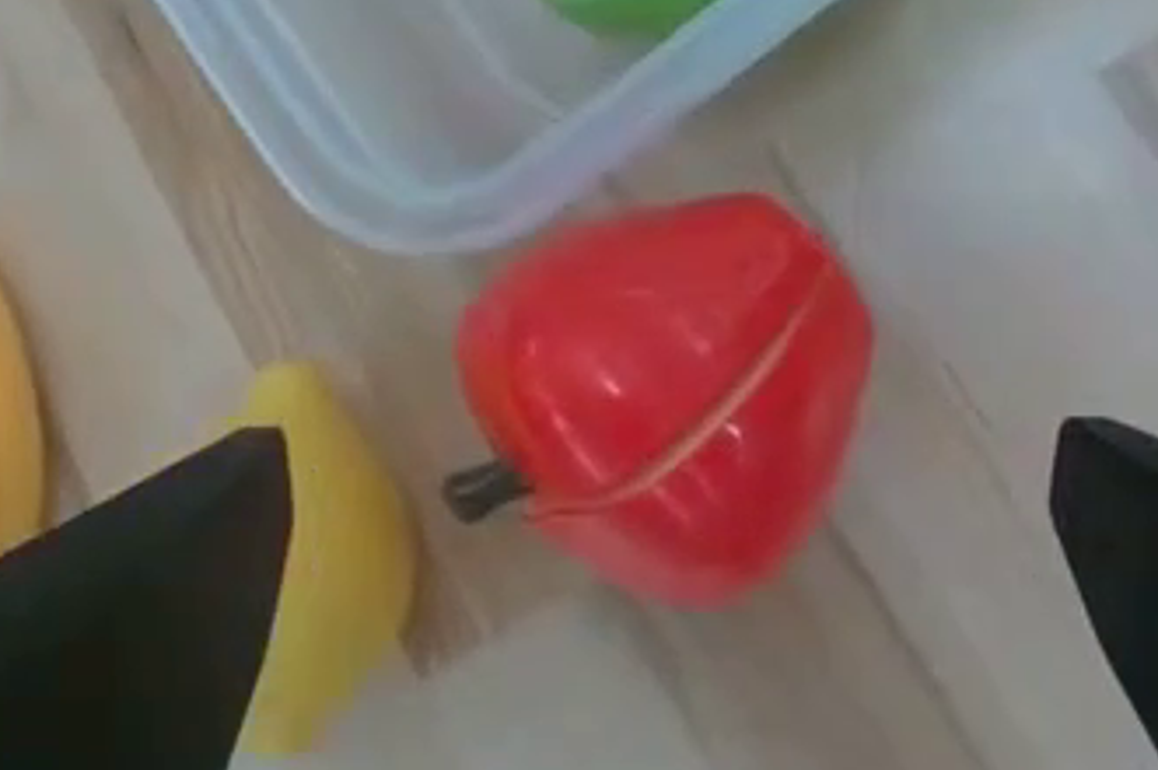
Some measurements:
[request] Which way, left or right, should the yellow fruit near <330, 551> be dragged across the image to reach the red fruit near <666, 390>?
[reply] right
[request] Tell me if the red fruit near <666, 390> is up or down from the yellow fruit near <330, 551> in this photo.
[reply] up
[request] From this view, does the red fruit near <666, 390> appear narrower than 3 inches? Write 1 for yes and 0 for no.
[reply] 1
